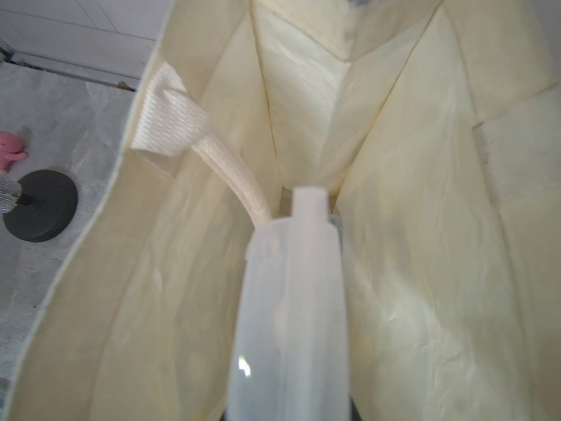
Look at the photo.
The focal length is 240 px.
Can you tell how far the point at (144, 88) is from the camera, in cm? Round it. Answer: Seen from the camera, the point at (144, 88) lies at a depth of 10 cm.
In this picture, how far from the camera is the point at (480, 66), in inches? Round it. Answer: In this image, the depth of the point at (480, 66) is roughly 4 in.
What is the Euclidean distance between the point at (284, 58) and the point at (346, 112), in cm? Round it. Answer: The distance of the point at (284, 58) from the point at (346, 112) is about 5 cm.
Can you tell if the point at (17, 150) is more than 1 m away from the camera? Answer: No
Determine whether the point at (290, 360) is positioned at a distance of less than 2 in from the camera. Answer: No
